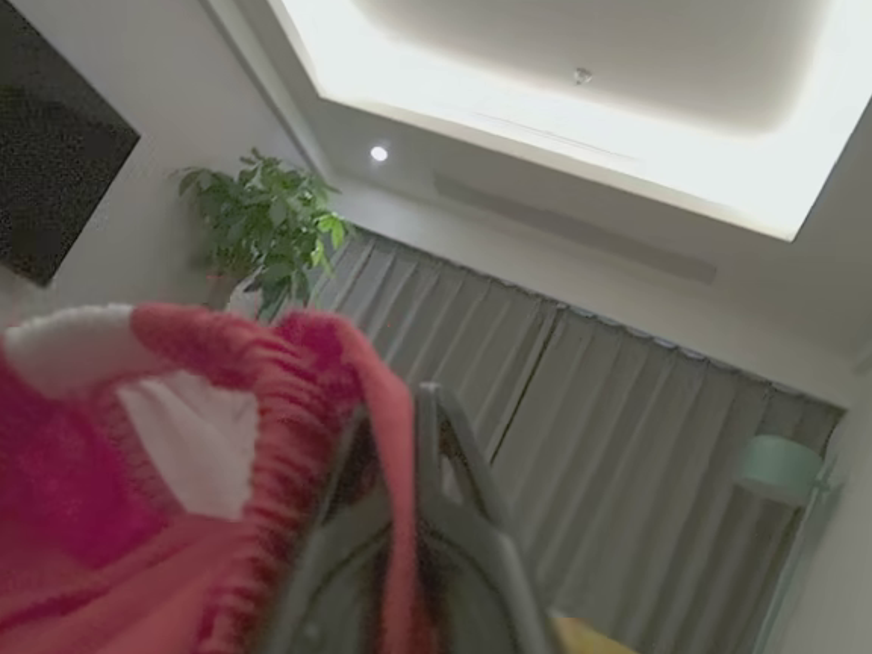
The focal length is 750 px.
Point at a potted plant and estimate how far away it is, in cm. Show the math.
Pixel: (274, 232)
Edge pixels: (209, 247), (335, 215)
Apparent span = √((335 − 209)² + (247 − 215)²) = 130 px
Actual span ≈ 60.6 cm
Depth = focal length × actual span / apparent span = 750 × 60.6 / 130 = 349.6 cm
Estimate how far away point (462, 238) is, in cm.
410.0
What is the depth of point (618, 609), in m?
3.37
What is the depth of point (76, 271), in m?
2.99
